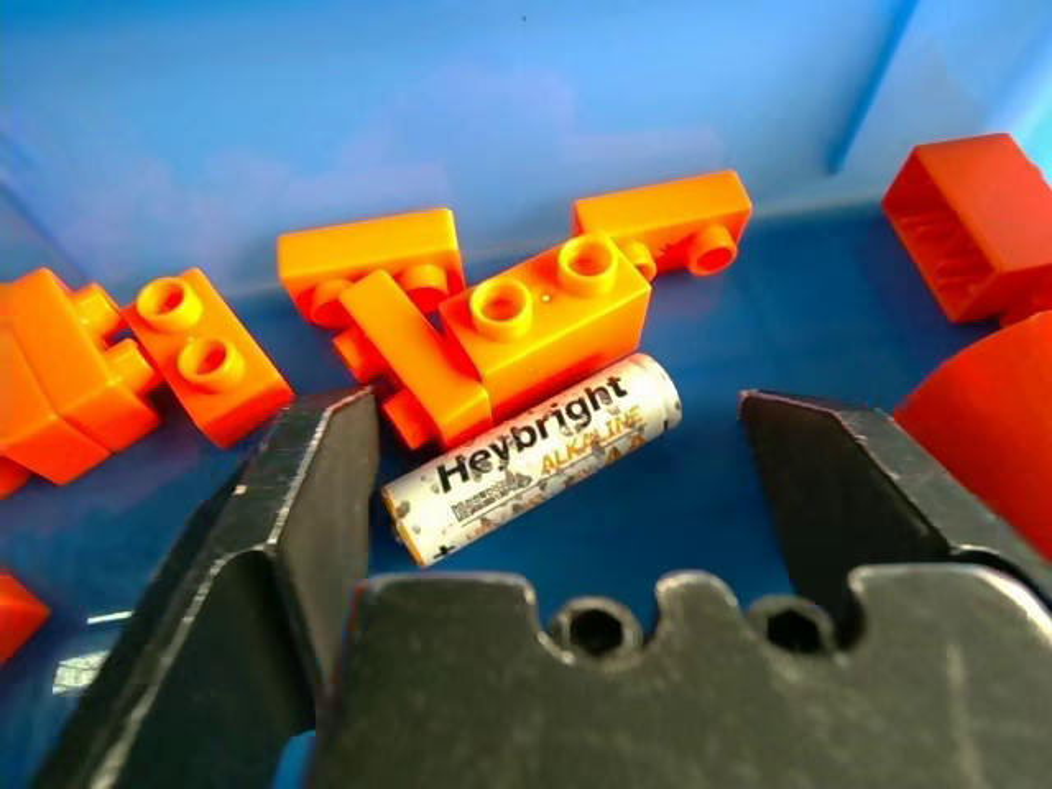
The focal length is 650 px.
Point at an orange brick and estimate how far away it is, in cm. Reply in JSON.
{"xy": [553, 311], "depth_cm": 10.2}
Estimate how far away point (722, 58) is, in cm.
10.2
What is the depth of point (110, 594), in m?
0.102
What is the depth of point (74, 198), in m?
0.101
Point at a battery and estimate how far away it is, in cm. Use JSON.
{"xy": [533, 433], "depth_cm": 10.4}
